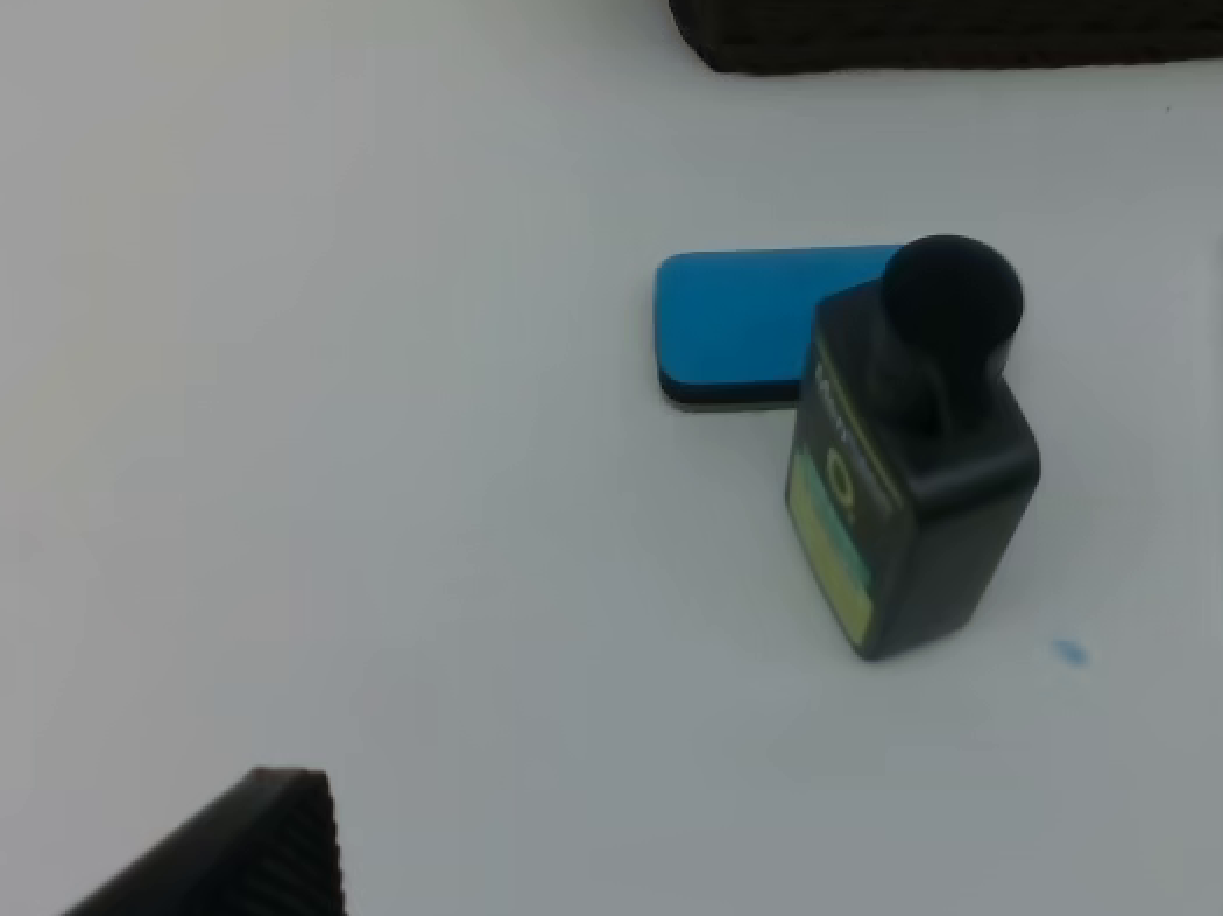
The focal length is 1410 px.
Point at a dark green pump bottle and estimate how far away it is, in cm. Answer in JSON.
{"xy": [914, 467], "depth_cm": 32.1}
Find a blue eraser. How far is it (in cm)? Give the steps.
Pixel: (732, 313)
Endpoints: (773, 249), (779, 403)
Size in the image = √((779 - 773)² + (403 - 249)²) = 154 px
Actual size ≈ 5.0 cm
Distance = focal length · actual size / size in the image = 1410 · 5.0 / 154 = 45.8 cm
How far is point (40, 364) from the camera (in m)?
0.432
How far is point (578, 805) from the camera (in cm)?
38.2
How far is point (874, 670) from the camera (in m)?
0.406
